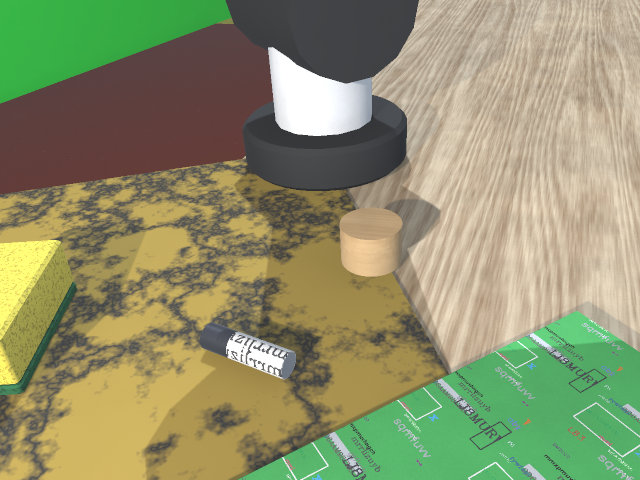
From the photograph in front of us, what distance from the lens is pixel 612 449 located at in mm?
237

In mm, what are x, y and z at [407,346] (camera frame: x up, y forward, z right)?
(-55, 307, 45)

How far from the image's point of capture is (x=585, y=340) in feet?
0.948

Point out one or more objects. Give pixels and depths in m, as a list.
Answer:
- cylinder [371,241]: 0.346 m

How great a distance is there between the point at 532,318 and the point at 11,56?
406.9 cm

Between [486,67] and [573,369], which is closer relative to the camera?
[573,369]

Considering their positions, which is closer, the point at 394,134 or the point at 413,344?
the point at 413,344

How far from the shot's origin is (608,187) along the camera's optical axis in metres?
0.439

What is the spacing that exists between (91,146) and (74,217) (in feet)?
9.116

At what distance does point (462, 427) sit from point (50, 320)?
0.224 m

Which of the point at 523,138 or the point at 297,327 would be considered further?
the point at 523,138

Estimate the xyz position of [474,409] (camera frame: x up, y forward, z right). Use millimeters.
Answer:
(-73, 258, 67)

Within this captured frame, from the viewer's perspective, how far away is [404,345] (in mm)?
308

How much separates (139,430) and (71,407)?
4.0 cm

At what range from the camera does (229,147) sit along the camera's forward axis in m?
2.894

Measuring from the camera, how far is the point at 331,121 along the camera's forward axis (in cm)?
45.1

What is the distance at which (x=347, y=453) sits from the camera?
24.2 cm

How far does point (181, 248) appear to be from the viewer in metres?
0.399
